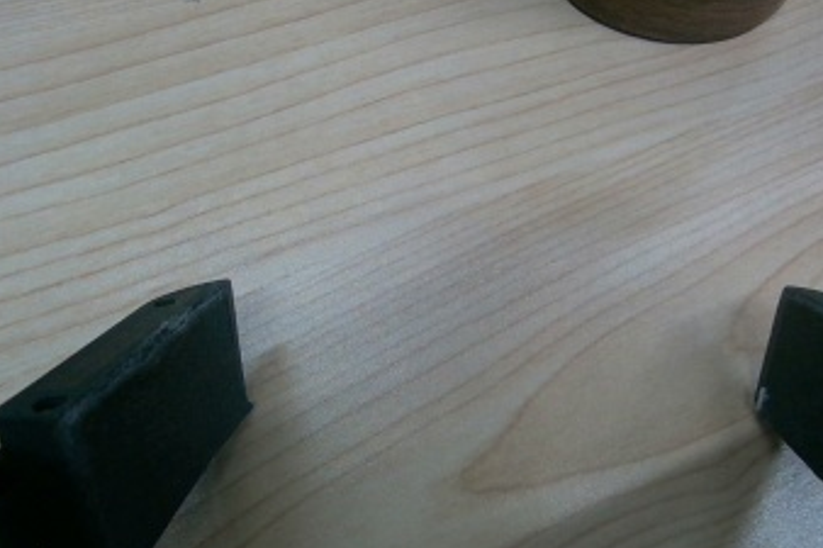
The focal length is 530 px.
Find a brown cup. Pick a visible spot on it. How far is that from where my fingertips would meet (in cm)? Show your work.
Where the fingertips would meet: pixel (495, 320), depth ≈ 11.4 cm
Brown cup: pixel (678, 18), depth ≈ 12.7 cm
Forward = object depth - fingertip depth = 12.7 - 11.4 = 1.3 cm
Right of the fingertips ≈ 4.5 cm
Down from the fingertips ≈ -7.2 cm
Total distance = √(forward² + right² + down²) = √(1.3² + 4.5² + (-7.2)²) = 8.6 cm
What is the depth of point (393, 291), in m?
0.104
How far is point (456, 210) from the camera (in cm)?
11.2
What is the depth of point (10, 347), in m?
0.098
